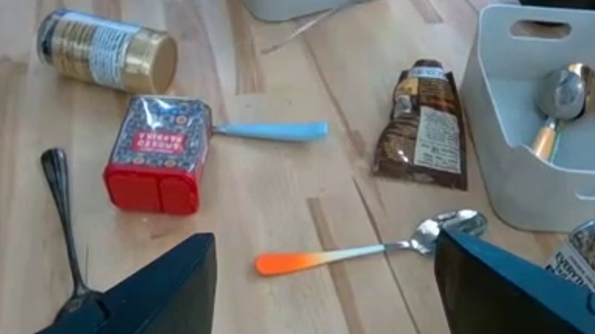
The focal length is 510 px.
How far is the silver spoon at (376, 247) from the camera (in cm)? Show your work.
True size ≈ 16.6 cm
Edge pixels: (260, 274), (486, 223)
Apparent size = √((486 − 260)² + (274 − 223)²) = 232 px
Depth = focal length × true size ÷ apparent size = 510 × 16.6 ÷ 232 = 36.5 cm
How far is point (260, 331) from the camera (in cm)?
33.1
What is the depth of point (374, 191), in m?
0.411
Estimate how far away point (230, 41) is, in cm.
52.7
